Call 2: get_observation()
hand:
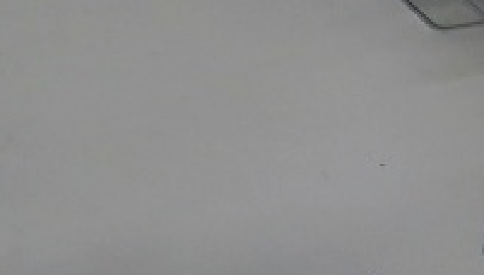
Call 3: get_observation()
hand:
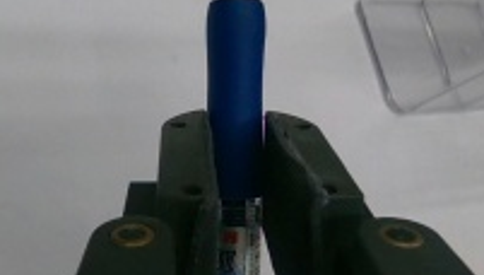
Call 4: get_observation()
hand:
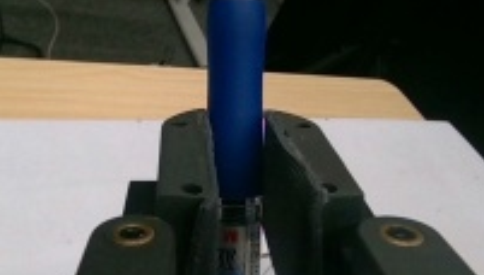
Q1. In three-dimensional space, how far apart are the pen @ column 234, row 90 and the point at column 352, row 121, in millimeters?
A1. About 466 mm, straight-line.

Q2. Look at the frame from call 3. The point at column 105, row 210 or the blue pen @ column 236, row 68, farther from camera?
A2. Farther: the point at column 105, row 210

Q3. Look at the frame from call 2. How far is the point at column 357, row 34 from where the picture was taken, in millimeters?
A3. Somewhere near 311 mm.

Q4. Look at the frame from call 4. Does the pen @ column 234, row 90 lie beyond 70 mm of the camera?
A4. Yes.

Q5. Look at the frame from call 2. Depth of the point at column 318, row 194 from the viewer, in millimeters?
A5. Roughly 222 mm from the viewpoint.

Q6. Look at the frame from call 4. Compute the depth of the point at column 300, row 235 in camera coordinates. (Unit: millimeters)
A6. The point at column 300, row 235 sits about 86 mm away.

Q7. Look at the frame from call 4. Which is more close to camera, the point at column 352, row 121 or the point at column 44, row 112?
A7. Going with the point at column 44, row 112.

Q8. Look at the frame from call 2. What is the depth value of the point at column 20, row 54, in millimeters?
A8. Depth: 250 mm.

